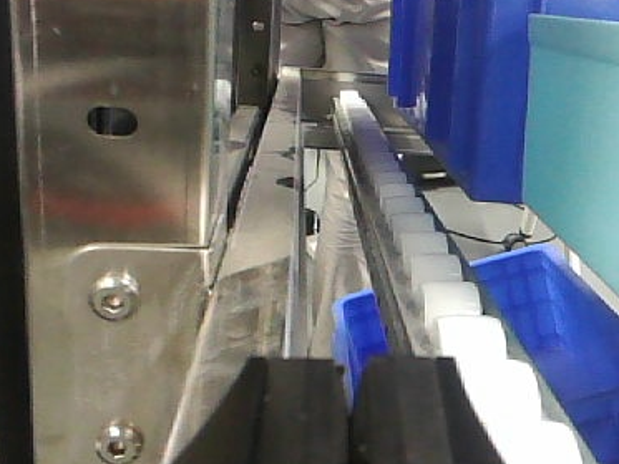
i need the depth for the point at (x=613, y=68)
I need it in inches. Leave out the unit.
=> 12.7
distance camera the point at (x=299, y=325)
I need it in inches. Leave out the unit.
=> 9.3
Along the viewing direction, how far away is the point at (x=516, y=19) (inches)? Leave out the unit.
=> 17.1
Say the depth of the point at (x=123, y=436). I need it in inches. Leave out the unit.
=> 10.0
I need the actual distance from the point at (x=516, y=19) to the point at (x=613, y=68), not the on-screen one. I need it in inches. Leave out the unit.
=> 4.9
